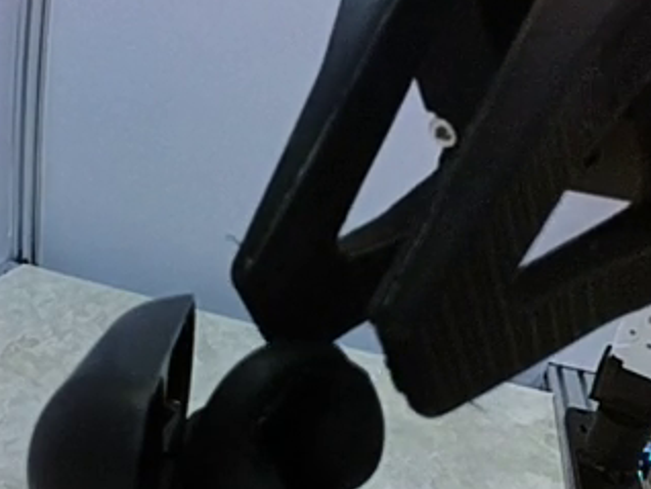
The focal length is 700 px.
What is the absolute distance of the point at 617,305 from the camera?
0.286 feet

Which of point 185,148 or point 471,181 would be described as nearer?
point 471,181

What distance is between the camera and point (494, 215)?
0.230ft

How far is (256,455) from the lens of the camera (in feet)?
0.249

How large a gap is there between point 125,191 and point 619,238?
866 millimetres

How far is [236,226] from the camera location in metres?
0.879

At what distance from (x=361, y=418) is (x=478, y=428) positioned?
63.5cm

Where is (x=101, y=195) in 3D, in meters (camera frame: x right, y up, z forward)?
(-0.303, 0.067, 0.910)

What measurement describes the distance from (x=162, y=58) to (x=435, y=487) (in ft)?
1.950

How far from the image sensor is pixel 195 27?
2.678ft

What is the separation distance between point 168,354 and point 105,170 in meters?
0.862

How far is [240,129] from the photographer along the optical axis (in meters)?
0.841

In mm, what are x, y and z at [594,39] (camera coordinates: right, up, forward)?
(30, 22, 70)

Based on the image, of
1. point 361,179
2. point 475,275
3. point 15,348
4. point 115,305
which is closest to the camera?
point 475,275

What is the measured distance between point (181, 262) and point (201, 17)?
1.053 ft

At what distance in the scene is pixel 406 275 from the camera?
2.82 inches

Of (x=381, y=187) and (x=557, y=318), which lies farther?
(x=381, y=187)

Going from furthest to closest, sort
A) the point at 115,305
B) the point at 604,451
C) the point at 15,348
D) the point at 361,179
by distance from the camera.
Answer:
the point at 115,305, the point at 15,348, the point at 604,451, the point at 361,179

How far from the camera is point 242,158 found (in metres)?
0.852

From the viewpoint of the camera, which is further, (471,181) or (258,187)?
(258,187)

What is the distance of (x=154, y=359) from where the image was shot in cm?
8.6

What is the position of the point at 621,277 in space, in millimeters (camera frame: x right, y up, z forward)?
(39, -4, 87)

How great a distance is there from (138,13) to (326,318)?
0.826 metres
